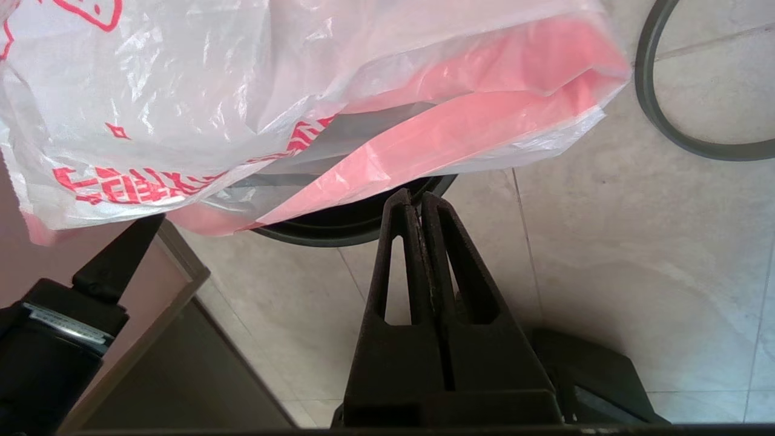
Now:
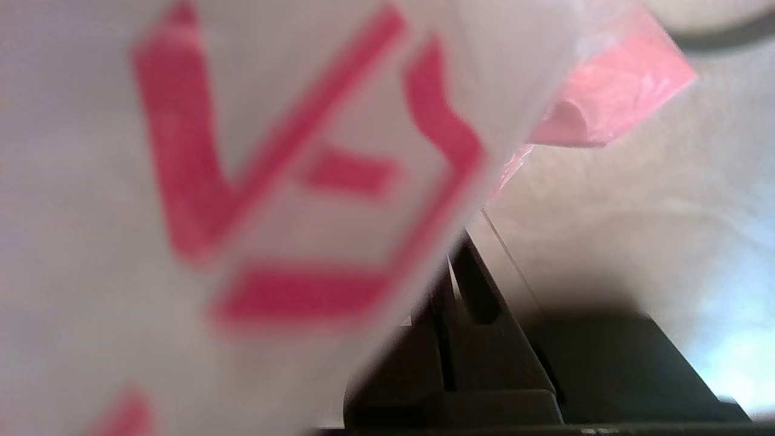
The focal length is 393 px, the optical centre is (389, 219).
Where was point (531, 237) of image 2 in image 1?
[553, 256]
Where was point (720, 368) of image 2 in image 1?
out of view
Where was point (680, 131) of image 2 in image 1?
[684, 210]
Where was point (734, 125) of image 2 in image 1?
[727, 219]
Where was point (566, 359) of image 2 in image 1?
[550, 354]
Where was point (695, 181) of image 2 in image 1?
[691, 255]
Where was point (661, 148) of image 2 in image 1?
[667, 219]
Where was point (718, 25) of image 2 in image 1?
[720, 141]
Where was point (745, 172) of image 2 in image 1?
[733, 263]
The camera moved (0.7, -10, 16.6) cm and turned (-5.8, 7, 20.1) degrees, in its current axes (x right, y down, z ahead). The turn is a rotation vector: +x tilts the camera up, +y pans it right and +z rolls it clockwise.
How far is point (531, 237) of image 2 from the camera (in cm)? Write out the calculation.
In image 1: (553, 256)
Lens distortion: small
With the camera's turn undone = (553, 256) rotated by (5.8, -7, -20.1) degrees = (496, 168)
Shift in y = 168 - 237 = -69 px
Pixels from centre = 168 - 219 = -51 px
Depth = (focal length * move down - pixels from centre * move ahead) / shift = (393 * (-10) - (-51) * 16.6) / (-69) = (-3930 - (-846.6)) / (-69) = -3083.4 / (-69) = 44.7 cm
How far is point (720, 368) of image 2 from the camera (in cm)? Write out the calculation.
In image 1: out of view, so can't triangulate
Estimated depth ≈ 70.5 cm
